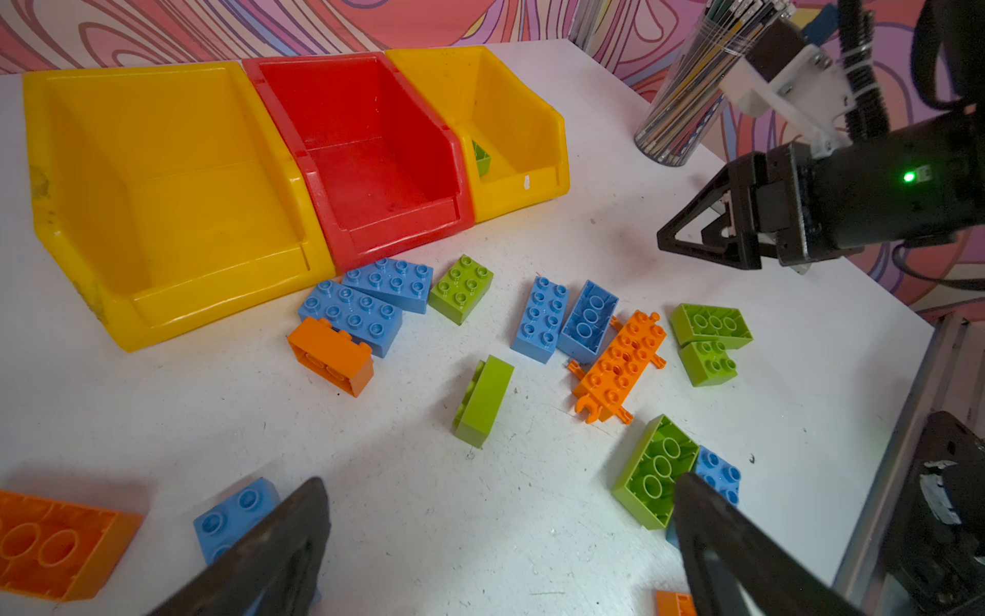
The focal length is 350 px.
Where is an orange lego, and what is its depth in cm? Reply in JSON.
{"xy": [326, 351], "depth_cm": 21.4}
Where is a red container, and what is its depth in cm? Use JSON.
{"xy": [374, 148], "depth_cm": 37.0}
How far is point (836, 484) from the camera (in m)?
0.28
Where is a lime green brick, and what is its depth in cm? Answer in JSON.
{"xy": [665, 456], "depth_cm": 23.7}
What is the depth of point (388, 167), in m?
0.36
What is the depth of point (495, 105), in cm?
40.4
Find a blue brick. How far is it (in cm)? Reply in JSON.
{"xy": [357, 313], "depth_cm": 24.1}
